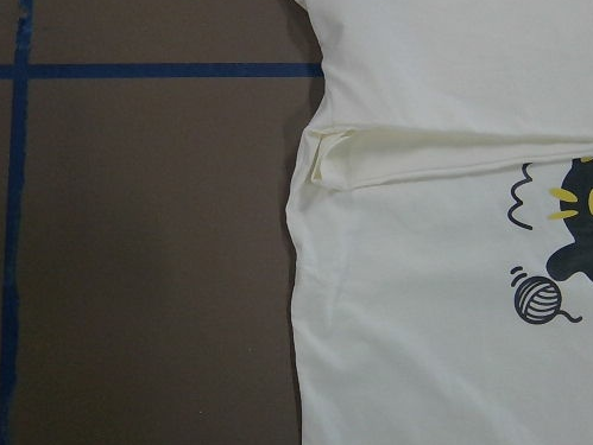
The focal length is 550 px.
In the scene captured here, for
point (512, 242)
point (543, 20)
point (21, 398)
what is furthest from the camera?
point (543, 20)

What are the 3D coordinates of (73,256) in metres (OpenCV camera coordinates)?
(-0.137, 0.021, 0.338)

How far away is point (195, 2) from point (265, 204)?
14.8cm

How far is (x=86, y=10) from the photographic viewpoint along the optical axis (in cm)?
36.7

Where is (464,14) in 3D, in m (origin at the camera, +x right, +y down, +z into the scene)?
(0.119, -0.148, 0.392)

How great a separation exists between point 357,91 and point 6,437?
0.300 m

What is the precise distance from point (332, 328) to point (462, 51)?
0.212 metres

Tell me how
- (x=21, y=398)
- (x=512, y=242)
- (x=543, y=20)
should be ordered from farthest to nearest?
(x=543, y=20)
(x=512, y=242)
(x=21, y=398)

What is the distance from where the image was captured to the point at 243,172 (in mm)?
358

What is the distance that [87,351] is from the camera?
0.329 meters

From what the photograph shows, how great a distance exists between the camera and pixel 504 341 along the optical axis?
0.353m

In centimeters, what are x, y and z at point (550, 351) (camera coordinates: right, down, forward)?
(16.2, 8.3, 35.4)

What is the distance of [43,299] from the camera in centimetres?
33.2

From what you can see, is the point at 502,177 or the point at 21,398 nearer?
the point at 21,398

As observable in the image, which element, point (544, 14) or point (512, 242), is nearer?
point (512, 242)

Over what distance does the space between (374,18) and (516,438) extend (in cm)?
29.1

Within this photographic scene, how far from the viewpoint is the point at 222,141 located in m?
0.360

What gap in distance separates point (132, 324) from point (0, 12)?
0.224m

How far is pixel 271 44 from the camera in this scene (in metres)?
0.376

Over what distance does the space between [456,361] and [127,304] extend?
8.14 inches

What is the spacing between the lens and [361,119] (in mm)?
365

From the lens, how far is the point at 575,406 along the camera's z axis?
13.76 inches
